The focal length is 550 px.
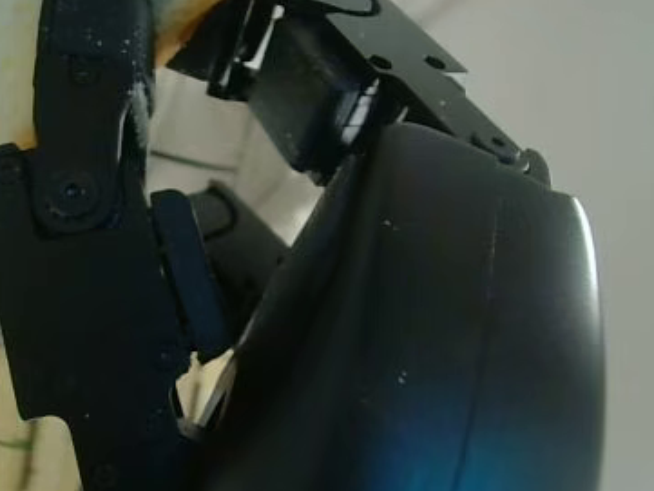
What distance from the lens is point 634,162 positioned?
7.741 ft

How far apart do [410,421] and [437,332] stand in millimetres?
10

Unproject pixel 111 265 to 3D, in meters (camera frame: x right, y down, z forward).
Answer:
(-0.029, 0.003, 0.071)

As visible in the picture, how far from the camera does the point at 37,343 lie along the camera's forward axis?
67 mm

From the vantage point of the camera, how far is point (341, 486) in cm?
5.6

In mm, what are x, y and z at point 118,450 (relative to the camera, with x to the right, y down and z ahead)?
(-27, 27, 67)

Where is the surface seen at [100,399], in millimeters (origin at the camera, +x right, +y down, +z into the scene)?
(-29, 20, 67)

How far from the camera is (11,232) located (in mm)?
68

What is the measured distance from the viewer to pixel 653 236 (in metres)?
2.250

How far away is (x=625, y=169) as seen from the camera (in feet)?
7.860

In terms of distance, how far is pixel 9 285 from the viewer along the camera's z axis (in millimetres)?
67

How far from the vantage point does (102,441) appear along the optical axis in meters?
0.066

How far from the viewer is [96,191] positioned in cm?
7.2
